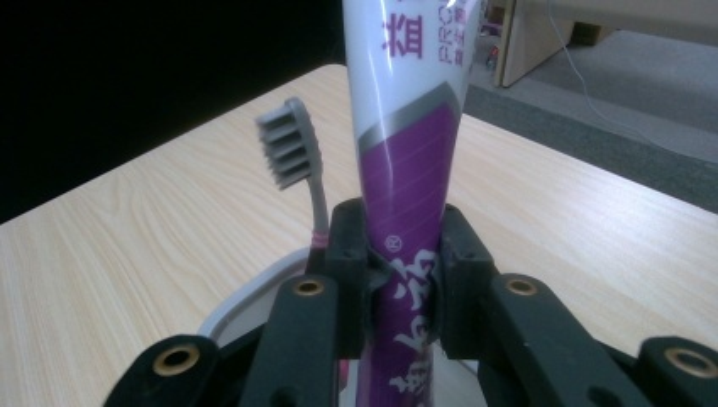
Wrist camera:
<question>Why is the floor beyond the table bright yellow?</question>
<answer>It isn't yellow; it's grey.</answer>
<question>Estimate the distance between the camera and the spot at pixel (161,200).</question>
<answer>roughly 37.9 centimeters</answer>
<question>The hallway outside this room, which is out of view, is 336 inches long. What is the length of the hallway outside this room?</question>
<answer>336 inches</answer>
<question>What distance is the spot at pixel (524,38) from the camera at?</question>
<answer>roughly 150.3 centimeters</answer>
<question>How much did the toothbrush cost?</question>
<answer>I can't tell the toothbrush's price from the photo.</answer>
<question>distance camera the toothbrush at (292,160)</question>
<answer>roughly 12.4 centimeters</answer>
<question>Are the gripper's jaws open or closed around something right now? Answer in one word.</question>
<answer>Closed</answer>
<question>What's the depth to the white-purple toothpaste tube at (410,160)?</question>
<answer>roughly 7.5 centimeters</answer>
